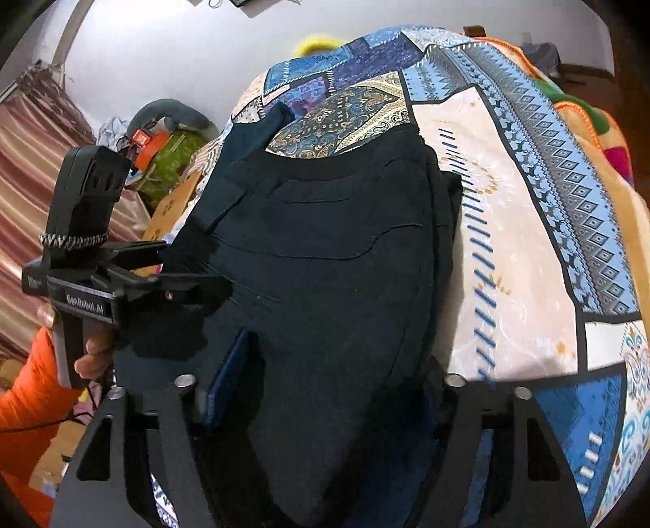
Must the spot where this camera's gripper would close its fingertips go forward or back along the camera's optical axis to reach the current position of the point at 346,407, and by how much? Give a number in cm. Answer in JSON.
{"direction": "back", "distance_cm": 3.7}

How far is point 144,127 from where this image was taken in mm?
1148

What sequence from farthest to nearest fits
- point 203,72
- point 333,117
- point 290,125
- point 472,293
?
point 203,72, point 290,125, point 333,117, point 472,293

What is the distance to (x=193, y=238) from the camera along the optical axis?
0.635 ft

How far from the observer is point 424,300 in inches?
3.96

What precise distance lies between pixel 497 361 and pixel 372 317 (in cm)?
6.5

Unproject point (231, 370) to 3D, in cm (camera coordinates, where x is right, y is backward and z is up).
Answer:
(-3.3, -8.6, -3.8)

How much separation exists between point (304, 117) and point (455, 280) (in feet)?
1.09

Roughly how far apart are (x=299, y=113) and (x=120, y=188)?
44.4 cm

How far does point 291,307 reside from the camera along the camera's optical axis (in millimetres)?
134

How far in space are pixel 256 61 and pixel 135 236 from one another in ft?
4.58

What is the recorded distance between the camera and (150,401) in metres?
0.06

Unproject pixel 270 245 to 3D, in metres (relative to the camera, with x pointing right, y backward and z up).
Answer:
(-0.030, -0.161, 0.015)

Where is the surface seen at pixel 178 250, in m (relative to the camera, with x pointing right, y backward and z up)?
(-0.121, -0.194, 0.016)

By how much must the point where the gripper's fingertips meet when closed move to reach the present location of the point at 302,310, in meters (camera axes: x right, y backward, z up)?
(-0.009, -0.001, 0.015)

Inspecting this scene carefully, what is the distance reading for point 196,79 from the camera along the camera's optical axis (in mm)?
1093

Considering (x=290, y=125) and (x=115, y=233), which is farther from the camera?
(x=115, y=233)

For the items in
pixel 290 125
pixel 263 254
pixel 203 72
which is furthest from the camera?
pixel 203 72

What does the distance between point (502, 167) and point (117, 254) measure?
32.8cm

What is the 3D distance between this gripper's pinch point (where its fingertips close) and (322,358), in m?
0.02

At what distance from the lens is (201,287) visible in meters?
0.14

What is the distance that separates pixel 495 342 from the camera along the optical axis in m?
0.09

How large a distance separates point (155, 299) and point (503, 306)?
18.5 centimetres

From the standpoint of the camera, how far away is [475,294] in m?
0.10

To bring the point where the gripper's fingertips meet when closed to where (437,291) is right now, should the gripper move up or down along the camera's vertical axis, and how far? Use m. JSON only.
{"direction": "up", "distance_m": 0.026}

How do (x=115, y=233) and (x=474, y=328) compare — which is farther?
(x=115, y=233)
